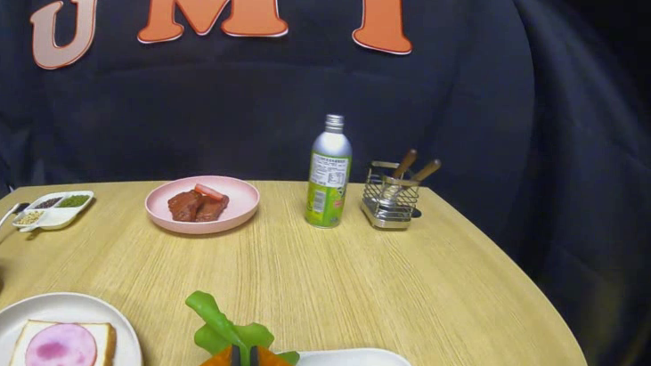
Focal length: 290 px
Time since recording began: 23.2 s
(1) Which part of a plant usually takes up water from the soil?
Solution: The roots usually take up water from the soil.
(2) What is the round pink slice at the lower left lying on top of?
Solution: A slice of bread
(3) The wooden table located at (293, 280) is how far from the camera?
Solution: Around 35.1 cm.
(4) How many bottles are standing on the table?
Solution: One
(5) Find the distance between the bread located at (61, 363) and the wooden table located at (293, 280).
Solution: Around 29.1 cm.
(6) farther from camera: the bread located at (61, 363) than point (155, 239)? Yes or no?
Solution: No.
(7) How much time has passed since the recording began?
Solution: 23.2 seconds have passed since the recording began.
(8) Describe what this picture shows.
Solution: A light wooden table set with plates of food, a green and silver bottle and a small wire basket holding wooden-handled utensils stands in front of a dark cloth with large letters on it.
